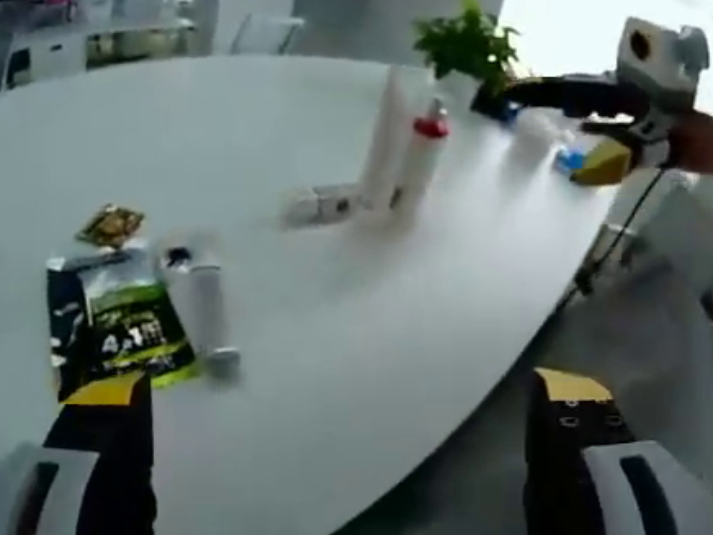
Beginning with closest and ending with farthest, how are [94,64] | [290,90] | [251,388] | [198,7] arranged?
1. [251,388]
2. [290,90]
3. [198,7]
4. [94,64]

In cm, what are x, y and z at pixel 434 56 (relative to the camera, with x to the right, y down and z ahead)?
(25.5, -64.1, 90.9)

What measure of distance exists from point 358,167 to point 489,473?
447mm

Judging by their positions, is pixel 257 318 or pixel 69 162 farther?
pixel 69 162

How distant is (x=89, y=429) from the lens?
2.46 inches

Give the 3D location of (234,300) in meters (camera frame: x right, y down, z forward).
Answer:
(-0.103, 0.029, 0.283)

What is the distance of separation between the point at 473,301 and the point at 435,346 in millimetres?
83

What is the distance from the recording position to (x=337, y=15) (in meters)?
2.602

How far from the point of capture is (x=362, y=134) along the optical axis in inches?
24.75

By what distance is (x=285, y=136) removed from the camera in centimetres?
54.5

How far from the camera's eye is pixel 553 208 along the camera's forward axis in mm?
613

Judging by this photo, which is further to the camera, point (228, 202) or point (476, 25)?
point (476, 25)

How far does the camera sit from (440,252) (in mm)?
406

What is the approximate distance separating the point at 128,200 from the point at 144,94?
437 millimetres

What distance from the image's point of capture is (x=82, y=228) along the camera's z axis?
0.925ft

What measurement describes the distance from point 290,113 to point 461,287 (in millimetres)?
488

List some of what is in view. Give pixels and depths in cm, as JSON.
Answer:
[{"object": "table", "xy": [264, 157], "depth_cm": 47.4}, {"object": "green packet", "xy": [120, 337], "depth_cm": 21.7}]

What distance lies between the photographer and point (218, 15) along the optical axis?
1.970 metres
